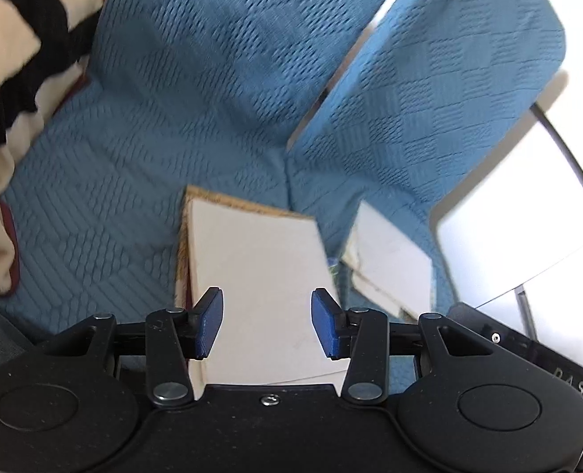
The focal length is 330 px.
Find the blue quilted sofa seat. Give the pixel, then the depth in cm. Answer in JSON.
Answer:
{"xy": [102, 210], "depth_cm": 33.8}

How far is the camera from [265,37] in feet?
1.37

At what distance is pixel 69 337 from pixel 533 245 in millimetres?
763

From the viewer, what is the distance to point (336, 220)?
54.4cm

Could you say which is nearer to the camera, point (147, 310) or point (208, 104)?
point (147, 310)

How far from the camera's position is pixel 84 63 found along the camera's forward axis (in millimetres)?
388

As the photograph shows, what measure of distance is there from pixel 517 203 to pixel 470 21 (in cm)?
41.8

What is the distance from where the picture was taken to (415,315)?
0.53 meters

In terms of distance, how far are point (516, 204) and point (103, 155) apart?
78.5 cm

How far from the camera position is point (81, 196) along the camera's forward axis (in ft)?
1.08

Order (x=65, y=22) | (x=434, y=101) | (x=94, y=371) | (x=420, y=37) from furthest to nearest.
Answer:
1. (x=434, y=101)
2. (x=420, y=37)
3. (x=65, y=22)
4. (x=94, y=371)

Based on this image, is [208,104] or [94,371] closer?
[94,371]

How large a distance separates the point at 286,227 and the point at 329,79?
0.25 metres

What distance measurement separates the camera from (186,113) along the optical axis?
47.1 centimetres

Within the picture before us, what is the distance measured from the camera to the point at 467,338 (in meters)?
0.09

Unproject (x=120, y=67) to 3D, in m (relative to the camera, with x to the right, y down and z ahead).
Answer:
(-0.257, -0.255, 0.409)

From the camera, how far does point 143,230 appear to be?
356 millimetres

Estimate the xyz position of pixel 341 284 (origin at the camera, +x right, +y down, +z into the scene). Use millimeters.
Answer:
(72, 69, 477)
